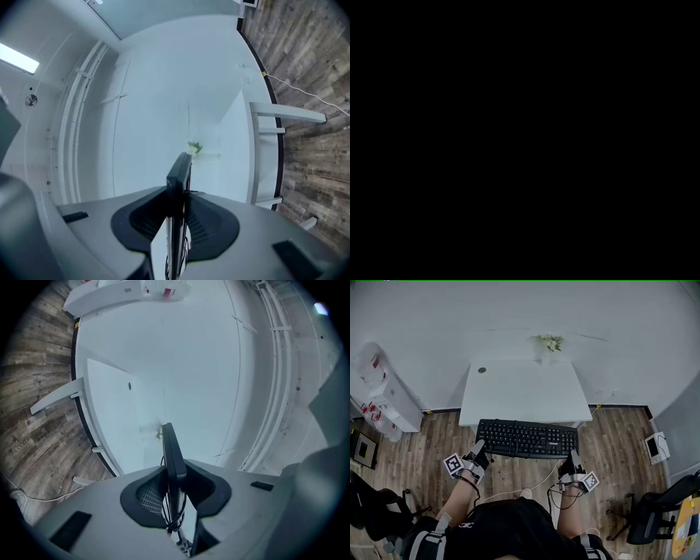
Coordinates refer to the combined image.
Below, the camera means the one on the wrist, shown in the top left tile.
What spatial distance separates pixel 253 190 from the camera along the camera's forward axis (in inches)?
11.32

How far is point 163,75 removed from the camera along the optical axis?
1.201 meters

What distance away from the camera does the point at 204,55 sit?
107.1 cm

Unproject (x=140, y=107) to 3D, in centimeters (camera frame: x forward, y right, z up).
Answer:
(123.1, -46.7, 44.1)

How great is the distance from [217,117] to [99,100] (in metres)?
2.176

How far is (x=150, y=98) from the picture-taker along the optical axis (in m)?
1.204

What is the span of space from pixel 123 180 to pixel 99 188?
0.742 meters

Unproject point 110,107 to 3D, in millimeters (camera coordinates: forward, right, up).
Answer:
(1434, -1134, 574)

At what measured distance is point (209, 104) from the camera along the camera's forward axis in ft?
3.245

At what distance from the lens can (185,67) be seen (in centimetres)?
112.2

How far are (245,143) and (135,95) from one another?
146.8cm

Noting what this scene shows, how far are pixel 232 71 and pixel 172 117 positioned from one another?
0.977 meters

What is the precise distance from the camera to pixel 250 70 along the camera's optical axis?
88.3 centimetres

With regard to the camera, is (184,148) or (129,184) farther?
(129,184)

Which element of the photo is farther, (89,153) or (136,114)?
(89,153)

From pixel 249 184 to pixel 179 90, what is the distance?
1.158 metres

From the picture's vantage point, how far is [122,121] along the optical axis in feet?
4.259

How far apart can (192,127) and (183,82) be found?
2.015ft

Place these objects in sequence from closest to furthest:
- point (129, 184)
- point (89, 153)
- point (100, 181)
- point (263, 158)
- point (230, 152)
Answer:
point (230, 152)
point (263, 158)
point (129, 184)
point (100, 181)
point (89, 153)

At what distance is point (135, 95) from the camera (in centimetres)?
128.6

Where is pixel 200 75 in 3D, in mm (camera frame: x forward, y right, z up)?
(1052, 325, 816)

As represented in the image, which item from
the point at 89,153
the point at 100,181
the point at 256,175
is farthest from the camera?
the point at 89,153

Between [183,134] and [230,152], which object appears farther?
[183,134]
